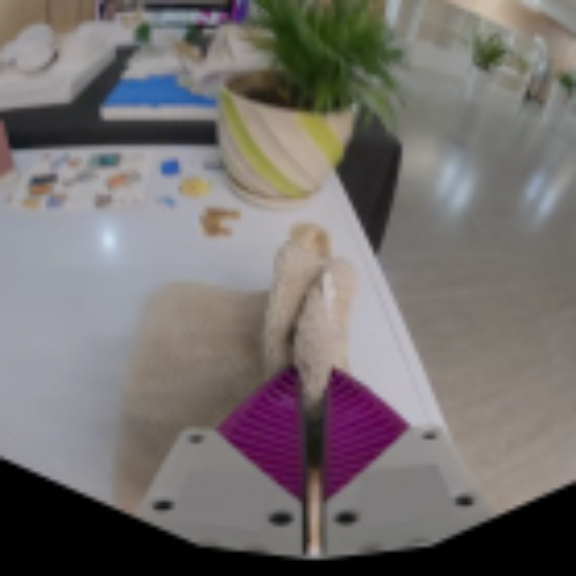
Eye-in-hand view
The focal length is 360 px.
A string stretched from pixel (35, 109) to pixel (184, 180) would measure 56.0 cm.
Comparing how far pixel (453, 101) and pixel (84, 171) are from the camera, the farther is pixel (453, 101).
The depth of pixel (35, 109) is 63.3 cm.
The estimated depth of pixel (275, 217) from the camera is 46.1 cm.
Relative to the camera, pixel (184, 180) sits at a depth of 48.4 cm.
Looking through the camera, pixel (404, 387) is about 32.5 cm away.
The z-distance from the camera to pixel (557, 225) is 224.8 cm.
